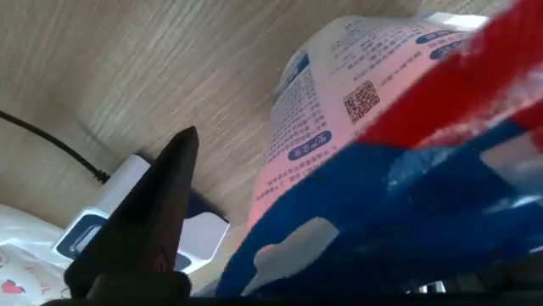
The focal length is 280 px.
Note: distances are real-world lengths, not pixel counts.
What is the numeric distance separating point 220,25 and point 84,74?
0.118 meters

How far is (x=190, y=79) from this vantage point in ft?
0.638

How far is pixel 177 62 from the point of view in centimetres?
18.9

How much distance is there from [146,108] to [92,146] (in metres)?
0.079

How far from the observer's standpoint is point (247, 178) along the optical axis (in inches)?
9.30

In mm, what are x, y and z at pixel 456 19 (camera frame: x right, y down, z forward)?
(99, -70, 147)

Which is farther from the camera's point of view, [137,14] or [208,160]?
[208,160]

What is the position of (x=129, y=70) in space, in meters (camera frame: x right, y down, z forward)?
(-0.103, -0.059, 0.199)

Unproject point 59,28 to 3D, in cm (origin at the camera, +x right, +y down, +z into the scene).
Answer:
(-14.7, -8.6, 19.1)

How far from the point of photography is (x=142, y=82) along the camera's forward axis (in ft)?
0.666

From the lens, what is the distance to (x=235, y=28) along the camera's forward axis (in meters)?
0.170

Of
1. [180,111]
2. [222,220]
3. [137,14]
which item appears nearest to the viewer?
[137,14]

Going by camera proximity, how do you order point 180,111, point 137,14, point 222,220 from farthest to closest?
point 222,220 > point 180,111 > point 137,14

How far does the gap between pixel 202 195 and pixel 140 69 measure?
0.120 m

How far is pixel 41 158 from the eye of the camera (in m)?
0.272

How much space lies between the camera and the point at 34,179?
29.4 cm

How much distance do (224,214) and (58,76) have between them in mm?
178

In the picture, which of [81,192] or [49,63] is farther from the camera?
[81,192]

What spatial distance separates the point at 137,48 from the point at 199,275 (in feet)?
0.880

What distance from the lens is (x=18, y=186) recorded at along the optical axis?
12.06 inches

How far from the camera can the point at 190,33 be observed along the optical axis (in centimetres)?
17.7

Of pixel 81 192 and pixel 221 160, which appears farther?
pixel 81 192

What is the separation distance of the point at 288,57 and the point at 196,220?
15.6 cm
